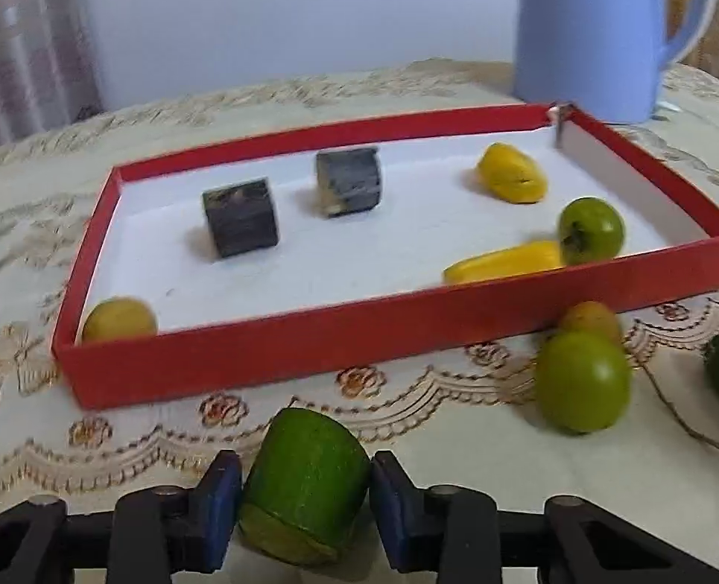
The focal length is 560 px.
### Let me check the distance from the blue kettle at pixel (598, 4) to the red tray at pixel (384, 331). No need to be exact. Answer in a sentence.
In the real scene, the blue kettle at pixel (598, 4) and the red tray at pixel (384, 331) are separated by 416 millimeters, point to point.

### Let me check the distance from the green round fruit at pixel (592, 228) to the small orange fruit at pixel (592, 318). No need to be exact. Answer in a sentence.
In the real scene, the green round fruit at pixel (592, 228) and the small orange fruit at pixel (592, 318) are separated by 65 millimeters, point to point.

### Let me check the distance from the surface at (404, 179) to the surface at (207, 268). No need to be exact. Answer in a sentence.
In the real scene, the surface at (404, 179) and the surface at (207, 268) are separated by 143 millimeters, point to point.

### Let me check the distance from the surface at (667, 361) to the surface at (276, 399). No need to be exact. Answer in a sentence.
In the real scene, the surface at (667, 361) and the surface at (276, 399) are separated by 166 millimeters, point to point.

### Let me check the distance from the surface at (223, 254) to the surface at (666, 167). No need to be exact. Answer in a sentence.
In the real scene, the surface at (223, 254) and the surface at (666, 167) are separated by 259 millimeters, point to point.

